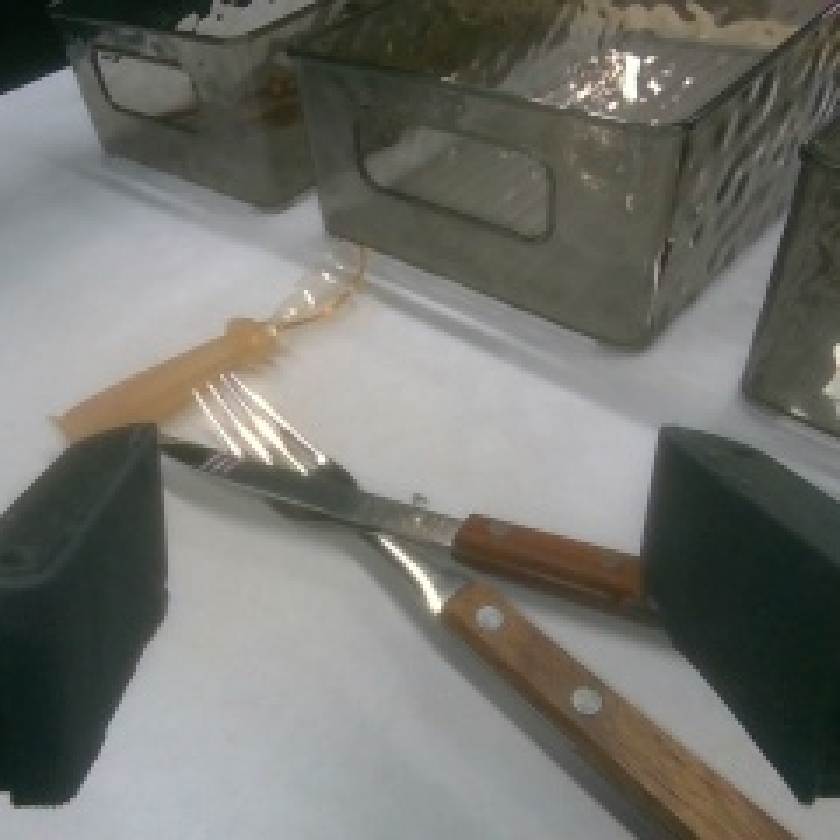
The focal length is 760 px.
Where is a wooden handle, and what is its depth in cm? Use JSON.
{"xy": [677, 789], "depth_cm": 14.3}
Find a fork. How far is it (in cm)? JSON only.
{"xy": [642, 761], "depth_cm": 14.7}
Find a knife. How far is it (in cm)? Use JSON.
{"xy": [589, 572], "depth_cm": 18.1}
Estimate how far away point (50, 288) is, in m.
0.33
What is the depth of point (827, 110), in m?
0.27
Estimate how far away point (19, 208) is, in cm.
38.9
